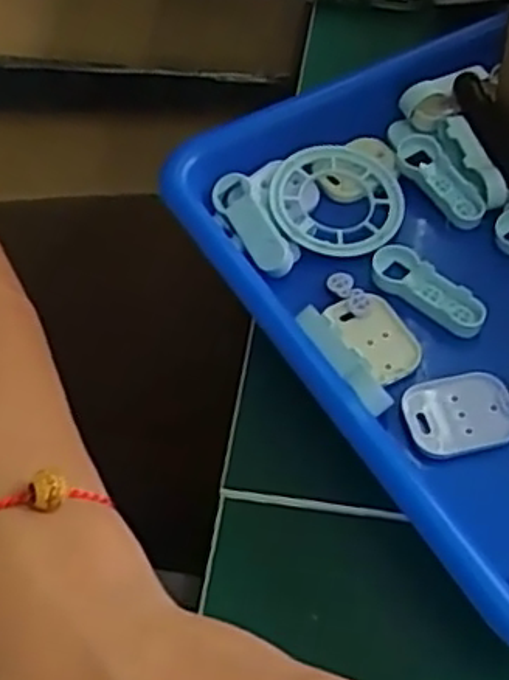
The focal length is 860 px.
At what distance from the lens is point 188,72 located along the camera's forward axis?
0.733 meters

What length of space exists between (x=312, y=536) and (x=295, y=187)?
0.498 feet

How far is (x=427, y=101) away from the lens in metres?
0.388

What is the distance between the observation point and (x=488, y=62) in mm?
393

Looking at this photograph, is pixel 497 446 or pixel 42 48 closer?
pixel 497 446

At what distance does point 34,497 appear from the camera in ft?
0.699

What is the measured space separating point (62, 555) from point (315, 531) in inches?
4.64

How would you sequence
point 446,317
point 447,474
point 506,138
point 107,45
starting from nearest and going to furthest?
point 447,474, point 446,317, point 506,138, point 107,45

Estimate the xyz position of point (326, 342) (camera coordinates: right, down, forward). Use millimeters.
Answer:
(26, 1, 311)

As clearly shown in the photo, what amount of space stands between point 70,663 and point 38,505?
0.039 m

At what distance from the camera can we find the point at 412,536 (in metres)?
0.294

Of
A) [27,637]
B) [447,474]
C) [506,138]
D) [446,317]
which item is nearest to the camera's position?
[27,637]

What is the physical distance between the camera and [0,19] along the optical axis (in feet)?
2.607

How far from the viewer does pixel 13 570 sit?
0.657ft

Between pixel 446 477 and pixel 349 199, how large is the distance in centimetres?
13.6

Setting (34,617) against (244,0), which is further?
(244,0)

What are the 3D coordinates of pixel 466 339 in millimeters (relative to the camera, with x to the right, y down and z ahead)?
(83, 0, 336)

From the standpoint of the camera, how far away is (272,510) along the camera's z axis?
0.303m

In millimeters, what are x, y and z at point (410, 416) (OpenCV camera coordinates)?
(56, 28, 313)

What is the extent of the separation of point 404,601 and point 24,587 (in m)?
0.147

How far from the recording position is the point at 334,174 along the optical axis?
14.80 inches

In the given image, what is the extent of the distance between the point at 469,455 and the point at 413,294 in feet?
0.230

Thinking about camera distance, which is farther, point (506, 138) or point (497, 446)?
point (506, 138)
